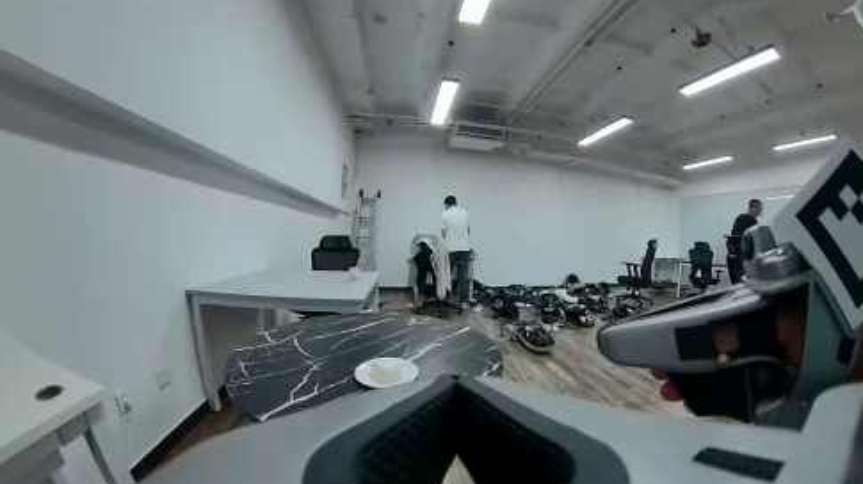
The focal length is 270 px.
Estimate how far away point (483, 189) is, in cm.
516.9
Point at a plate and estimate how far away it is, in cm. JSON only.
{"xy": [385, 374], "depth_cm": 59.1}
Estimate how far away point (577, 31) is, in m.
2.397
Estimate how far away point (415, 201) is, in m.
4.990
